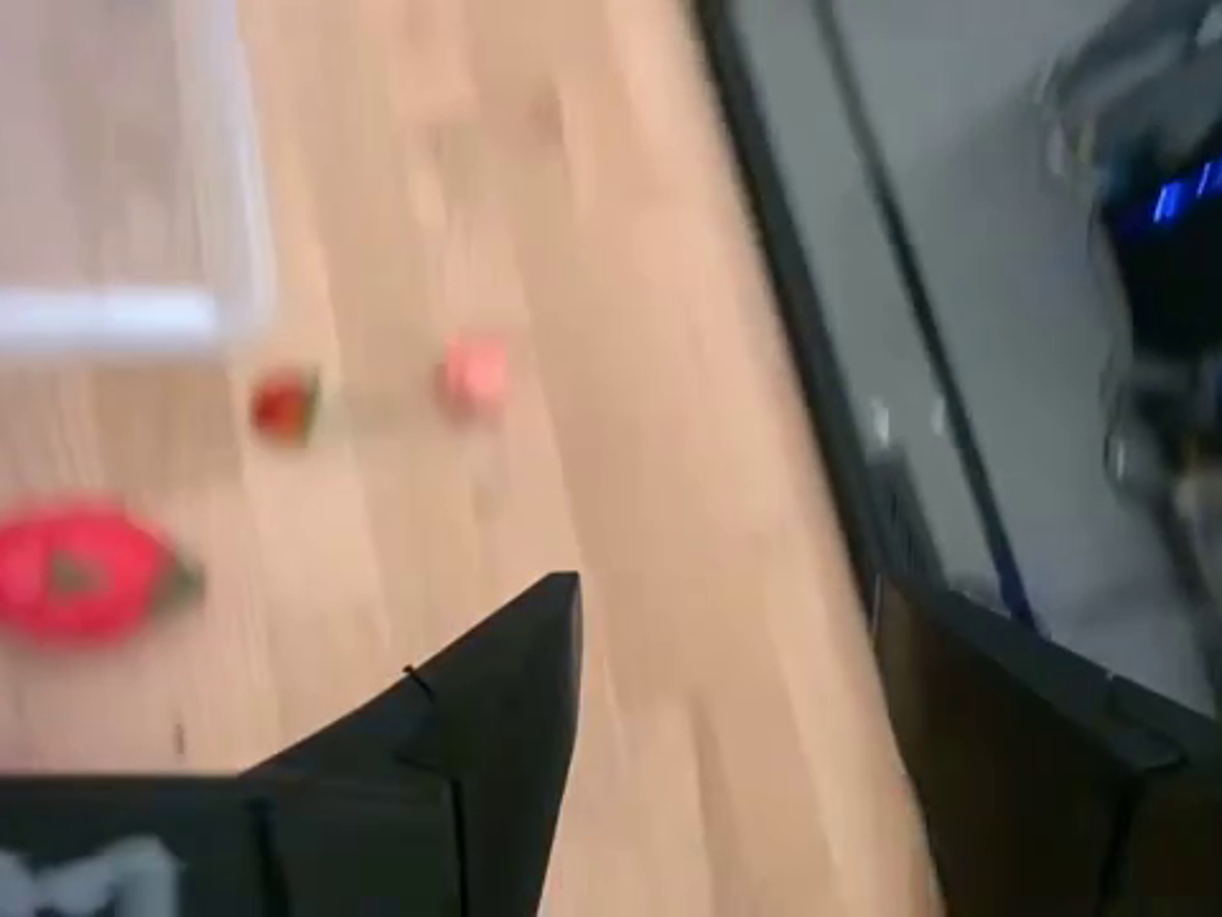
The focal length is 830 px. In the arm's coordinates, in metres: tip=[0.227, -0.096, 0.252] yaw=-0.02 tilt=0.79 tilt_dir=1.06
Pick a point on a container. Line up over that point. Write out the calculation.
Container: at (59, 227)
Going straight down, the gripper lands at: (387, 690)
Gap right in the picture ≈ -0.148 m
Gap up in the picture ≈ 0.176 m
Picture right, in the arm's axes = (cos(yaw), sin(yaw)) = (cos(-0.02), sin(-0.02)) = (1.000, -0.020)
Picture up, in the arm's axes = (-sin(yaw), cos(yaw)) = (0.020, 1.000)
Move = gap right · picture right + gap up · picture up = -0.148 · (1.000, -0.020) + 0.176 · (0.020, 1.000) = (-0.144, 0.179) m
Target = tip + move = (0.227, -0.096) + (-0.144, 0.179) = (0.083, 0.083) m
Length of the move = √((-0.144)² + 0.179²) = 0.230 m
Lined up before the move (within 0.02 m)? 0.230 ≥ 0.02, so no
